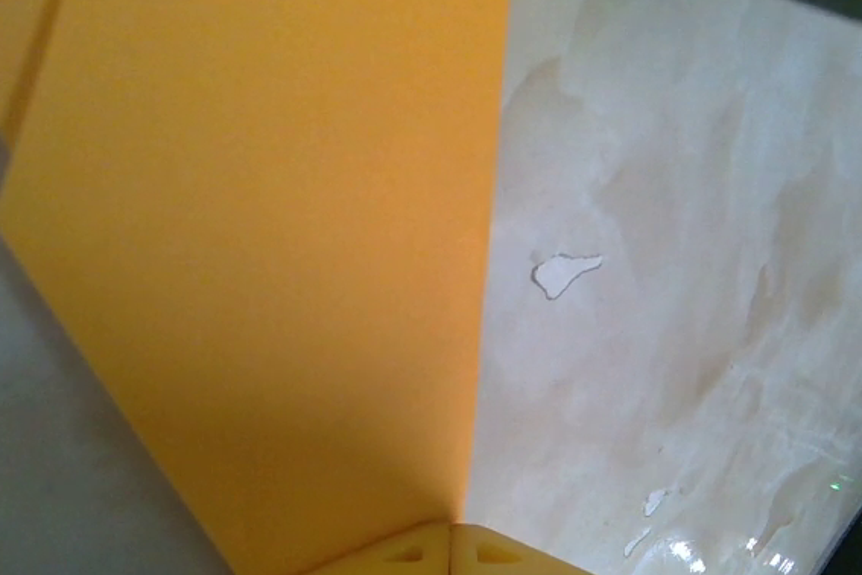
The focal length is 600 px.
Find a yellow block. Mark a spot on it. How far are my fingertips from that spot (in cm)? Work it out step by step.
Where the fingertips would meet: pixel (448, 556), depth ≈ 9.4 cm
Yellow block: pixel (245, 210), depth ≈ 5.9 cm
Ahead = object depth - fingertip depth = 5.9 - 9.4 = -3.5 cm
Right of the fingertips ≈ -2.0 cm
Down from the fingertips ≈ -4.7 cm
Distance = √(ahead² + right² + down²) = √((-3.5)² + (-2.0)² + (-4.7)²) = 6.2 cm
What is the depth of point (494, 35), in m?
0.072
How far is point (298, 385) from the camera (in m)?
0.068
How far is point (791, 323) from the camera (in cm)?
16.1
